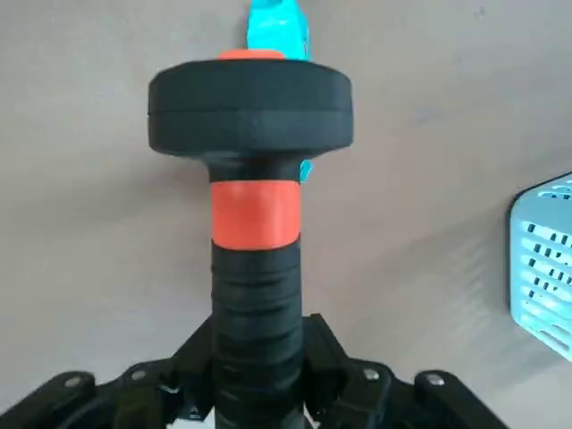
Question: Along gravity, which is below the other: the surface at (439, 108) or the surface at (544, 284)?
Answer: It's the surface at (439, 108).

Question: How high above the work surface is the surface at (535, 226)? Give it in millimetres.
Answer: Its height is 39 mm.

